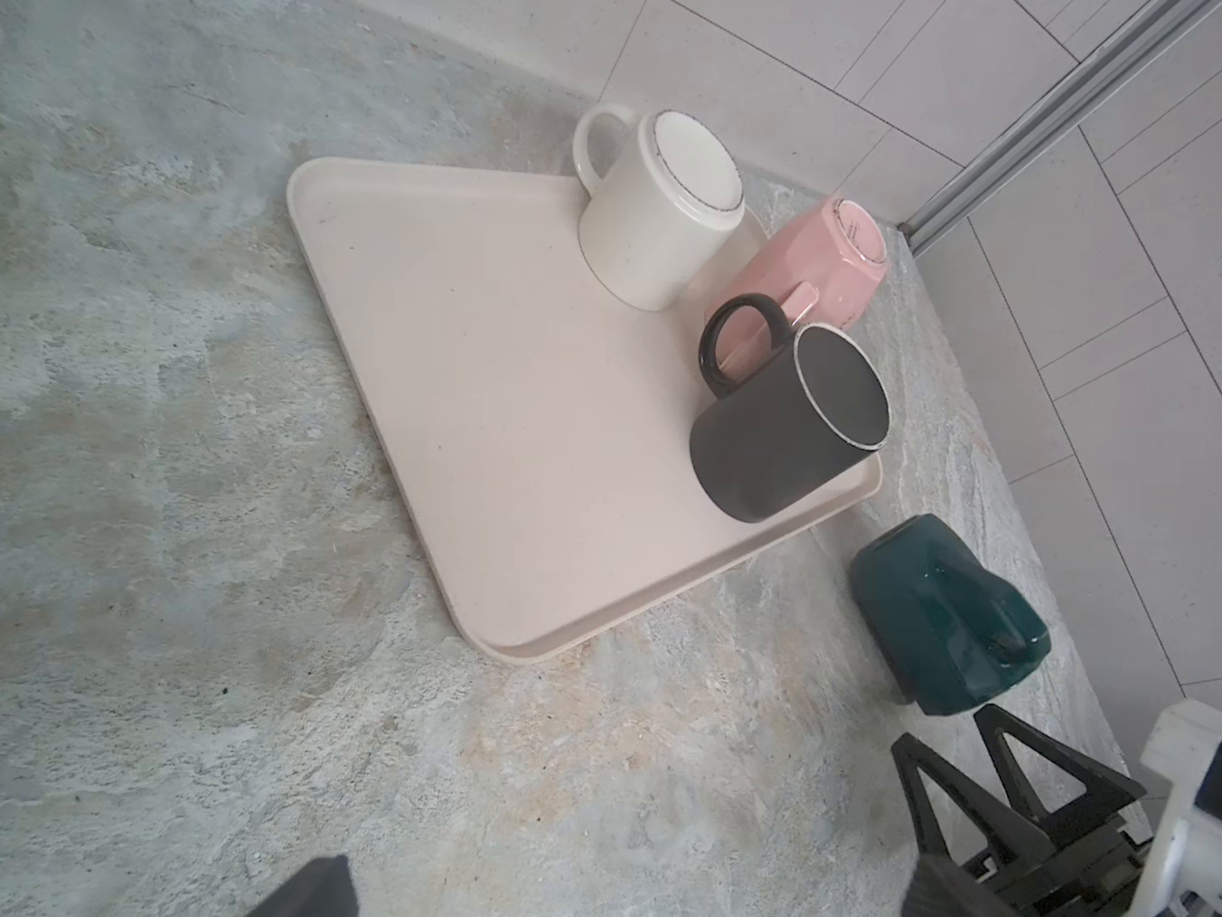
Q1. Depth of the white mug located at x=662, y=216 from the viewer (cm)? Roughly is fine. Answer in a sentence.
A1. The depth of the white mug located at x=662, y=216 is 36cm.

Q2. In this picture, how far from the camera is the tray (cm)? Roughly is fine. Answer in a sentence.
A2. As far as I can tell, the tray is 35cm from the camera.

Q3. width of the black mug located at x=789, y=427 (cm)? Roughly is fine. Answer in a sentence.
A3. A gripper closing on the black mug located at x=789, y=427 needs an opening of about 11cm.

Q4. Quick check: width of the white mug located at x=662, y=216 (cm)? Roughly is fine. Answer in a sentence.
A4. The width across the white mug located at x=662, y=216 works out to 10cm.

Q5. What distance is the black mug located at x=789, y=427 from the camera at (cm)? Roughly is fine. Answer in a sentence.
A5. The black mug located at x=789, y=427 lies at roughly 34cm from the camera.

